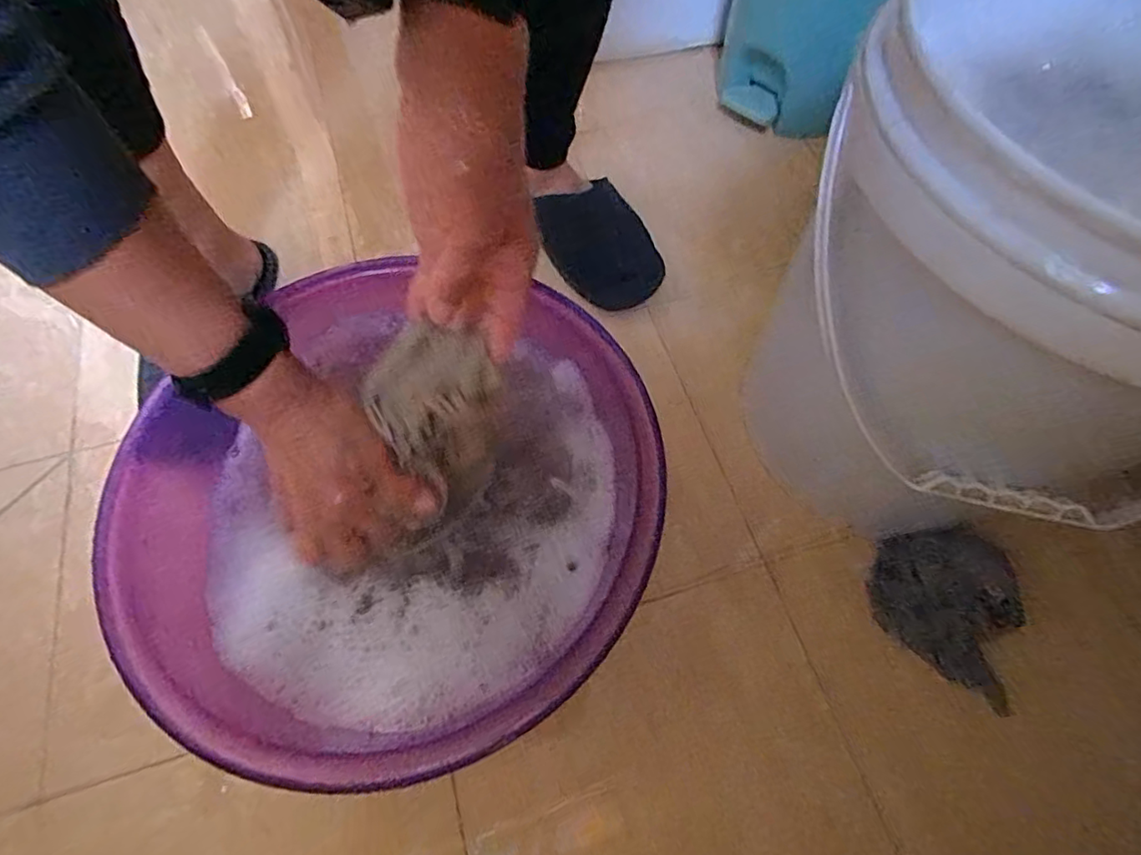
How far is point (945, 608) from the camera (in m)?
0.438
